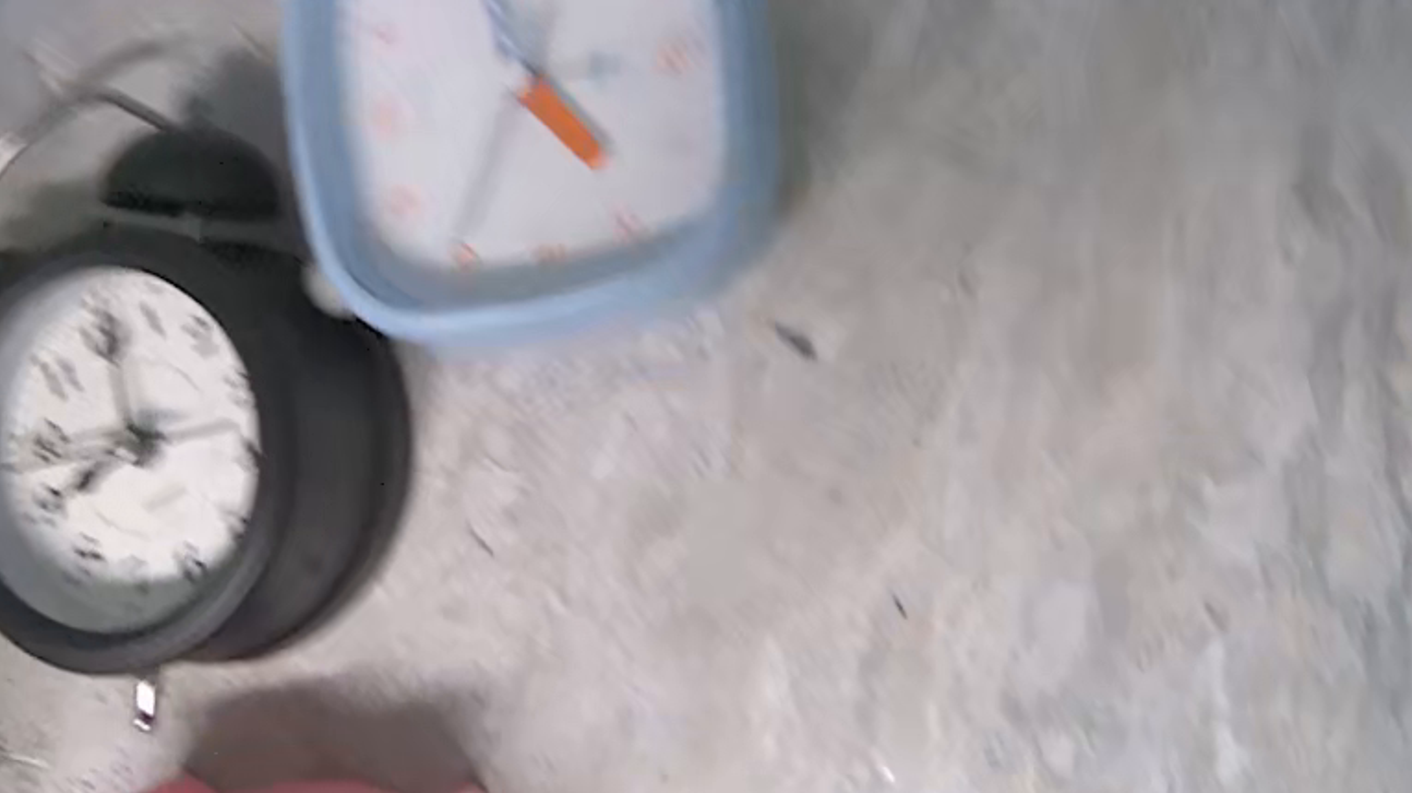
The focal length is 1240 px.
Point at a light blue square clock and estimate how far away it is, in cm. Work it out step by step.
Position in the image: (525, 24)
Opposite edges: (289, 123), (763, 28)
Apparent span = √((763 − 289)² + (123 − 28)²) = 483 px
Physical span ≈ 9.8 cm
Distance from the camera = focal length × physical span / apparent span = 1240 × 9.8 / 483 = 25.2 cm
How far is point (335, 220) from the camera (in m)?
0.25
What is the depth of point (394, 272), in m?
0.26
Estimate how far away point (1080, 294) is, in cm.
24.5
